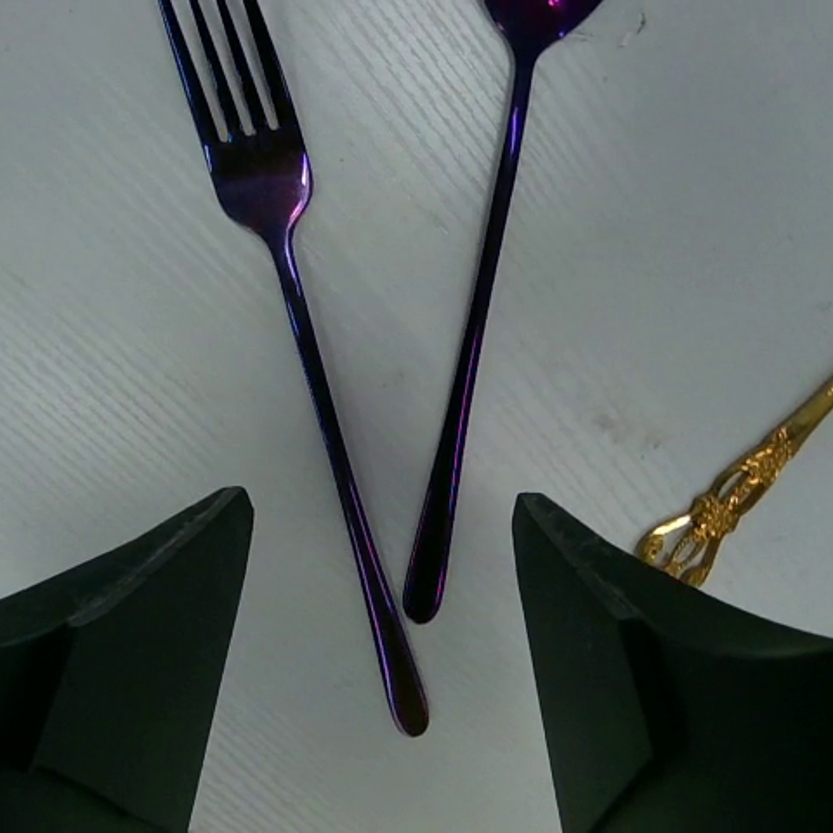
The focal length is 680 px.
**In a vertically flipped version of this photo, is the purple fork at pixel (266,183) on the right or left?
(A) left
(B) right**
A

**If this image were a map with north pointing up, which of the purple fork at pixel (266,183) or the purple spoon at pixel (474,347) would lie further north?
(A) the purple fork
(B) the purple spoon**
A

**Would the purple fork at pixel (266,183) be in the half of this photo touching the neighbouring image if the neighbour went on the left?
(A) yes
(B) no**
A

